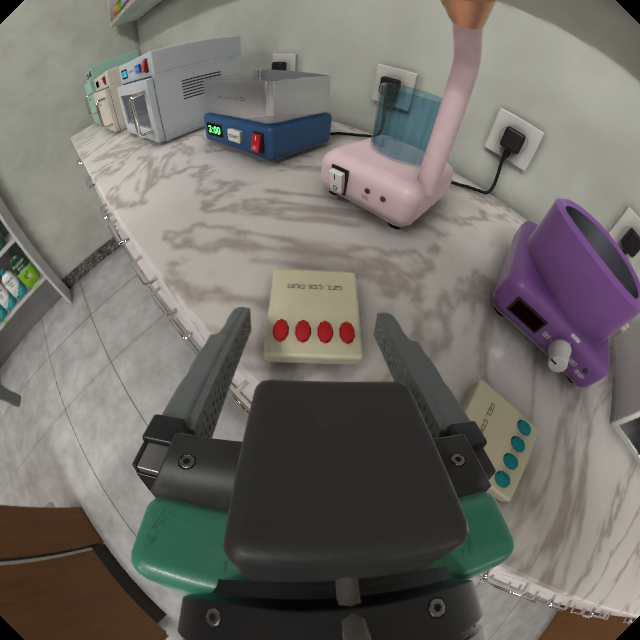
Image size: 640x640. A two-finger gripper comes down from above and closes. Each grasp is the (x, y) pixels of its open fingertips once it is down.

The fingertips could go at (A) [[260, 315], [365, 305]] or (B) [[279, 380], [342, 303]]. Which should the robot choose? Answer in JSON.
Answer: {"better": "A", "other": "finger_hits_object"}

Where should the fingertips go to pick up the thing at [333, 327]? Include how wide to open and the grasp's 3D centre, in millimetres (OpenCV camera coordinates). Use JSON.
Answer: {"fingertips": [[257, 313], [369, 317]], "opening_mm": 90, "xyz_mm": [-5, -4, 207]}

